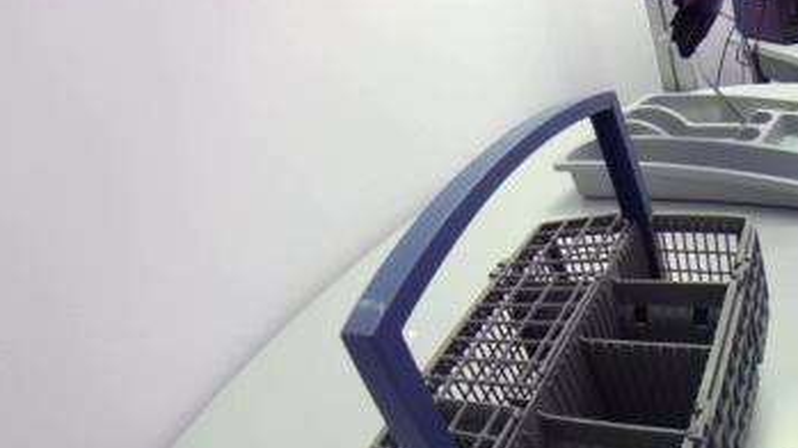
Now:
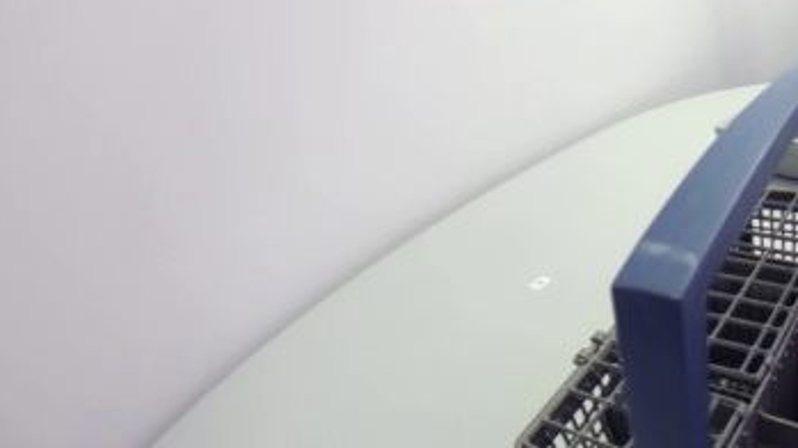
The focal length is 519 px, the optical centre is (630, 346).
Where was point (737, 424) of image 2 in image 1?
[513, 425]
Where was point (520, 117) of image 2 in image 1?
[381, 182]
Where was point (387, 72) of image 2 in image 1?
[254, 158]
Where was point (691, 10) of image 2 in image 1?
[536, 50]
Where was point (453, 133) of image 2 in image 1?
[322, 207]
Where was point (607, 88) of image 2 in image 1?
[461, 139]
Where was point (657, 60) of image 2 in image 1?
[507, 104]
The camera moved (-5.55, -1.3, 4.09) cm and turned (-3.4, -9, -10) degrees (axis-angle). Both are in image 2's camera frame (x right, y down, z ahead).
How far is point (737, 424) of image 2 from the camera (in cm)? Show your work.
Match in image 1: (513, 425)
Lens distortion: small
Without the rotation = (513, 425) rotated by (3.4, 9, 10) degrees = (588, 378)
Disparity in x = 588 − 737 = -149 px
Pixels from centre = 588 − 630 = -42 px
Depth = (focal length × move right − pixels from centre × move ahead) / disparity = (519 × (-5.55) − (-42) × 4.09) / (-149) = (-2880.45 − (-171.78)) / (-149) = -2708.67 / (-149) = 18.2 cm
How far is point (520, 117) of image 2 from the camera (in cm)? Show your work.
Match in image 1: (381, 182)
Lens distortion: too large to triangulate
Estimated depth ≈ 70.4 cm
